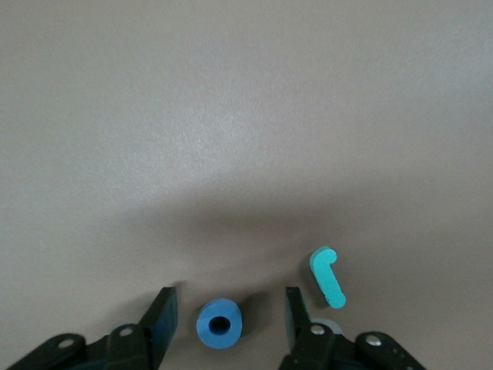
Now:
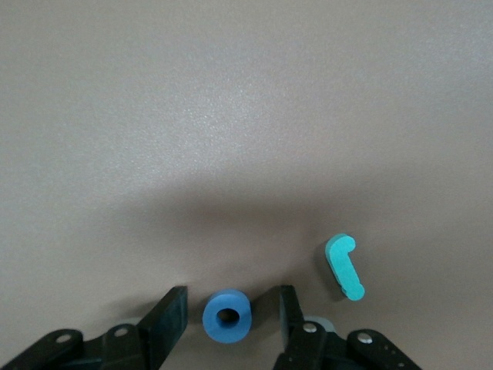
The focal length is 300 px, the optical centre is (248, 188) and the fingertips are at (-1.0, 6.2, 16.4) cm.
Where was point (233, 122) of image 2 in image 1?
[233, 129]
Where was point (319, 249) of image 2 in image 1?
[304, 261]
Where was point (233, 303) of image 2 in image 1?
[225, 312]
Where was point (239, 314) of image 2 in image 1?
[231, 321]
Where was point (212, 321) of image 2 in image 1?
[206, 328]
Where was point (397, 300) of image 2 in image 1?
[376, 307]
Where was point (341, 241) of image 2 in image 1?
[324, 254]
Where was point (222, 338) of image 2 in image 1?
[214, 344]
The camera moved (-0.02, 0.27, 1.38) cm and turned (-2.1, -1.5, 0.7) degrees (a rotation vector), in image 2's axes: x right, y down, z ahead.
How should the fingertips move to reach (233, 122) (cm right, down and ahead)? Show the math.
Match in image 1: (233, 129)
Lens distortion: small
Corrected for the turn = (233, 129) rotated by (2.1, 1.5, -0.7) degrees = (240, 118)
Disparity in x = 240 - 233 = 7 px, too small to triangulate
Depth by eye ≈ 14.9 cm
Right of the camera = (x - centre x) * depth / focal length = (233 - 248) * 14.9 / 300 = -0.7 cm
Down from the camera = (y - centre y) * depth / focal length = (122 - 188) * 14.9 / 300 = -3.3 cm
Offset = (right, down, depth) - fingertips = (-0.7, -3.3, 14.9) - (-1.0, 6.2, 16.4) = (0.3, -9.5, -1.5) cm
Is that point where the fingertips would close? no
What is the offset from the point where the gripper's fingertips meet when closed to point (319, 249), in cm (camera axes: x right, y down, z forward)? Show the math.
Match in image 1: (304, 261)
Lens distortion: small
Corrected for the turn = (304, 261) rotated by (2.1, 1.5, -0.7) degrees = (312, 249)
Disparity in x = 312 - 319 = -7 px, too small to triangulate
Depth by eye ≈ 15.4 cm
Right of the camera = (x - centre x) * depth / focal length = (319 - 248) * 15.4 / 300 = 3.6 cm
Down from the camera = (y - centre y) * depth / focal length = (249 - 188) * 15.4 / 300 = 3.1 cm
Offset = (right, down, depth) - fingertips = (3.6, 3.1, 15.4) - (-1.0, 6.2, 16.4) = (4.6, -3.1, -1.0) cm
Is that point where the fingertips would close? no
